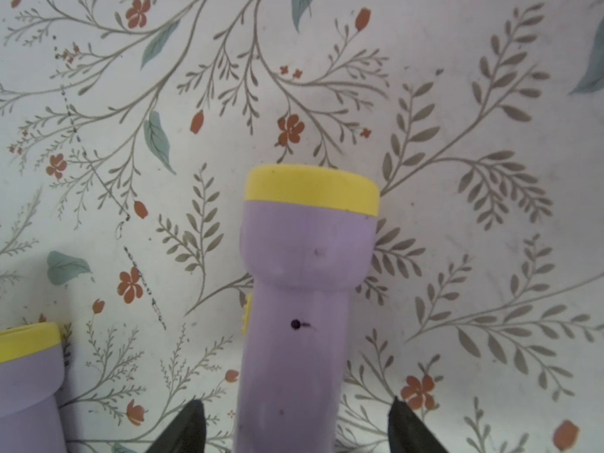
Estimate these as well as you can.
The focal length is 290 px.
Input: State the gripper-frame displacement from the fingertips to the yellow cap at (311,189). Use metres. Round it.
Output: 0.00 m to the right; 0.07 m up; 0.02 m forward
